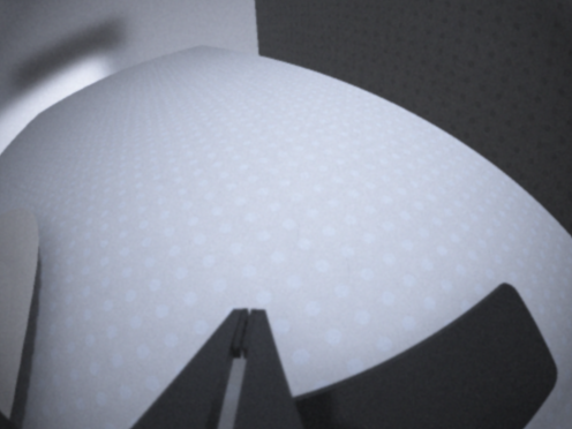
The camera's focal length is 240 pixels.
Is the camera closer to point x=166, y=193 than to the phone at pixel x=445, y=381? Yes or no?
No

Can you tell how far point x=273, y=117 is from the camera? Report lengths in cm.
About 23.4 cm

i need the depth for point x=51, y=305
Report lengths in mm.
About 94 mm

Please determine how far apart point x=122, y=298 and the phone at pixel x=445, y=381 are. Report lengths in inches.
About 6.2 in

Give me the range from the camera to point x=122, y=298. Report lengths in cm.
About 10.3 cm

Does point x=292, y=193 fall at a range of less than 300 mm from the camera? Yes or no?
Yes

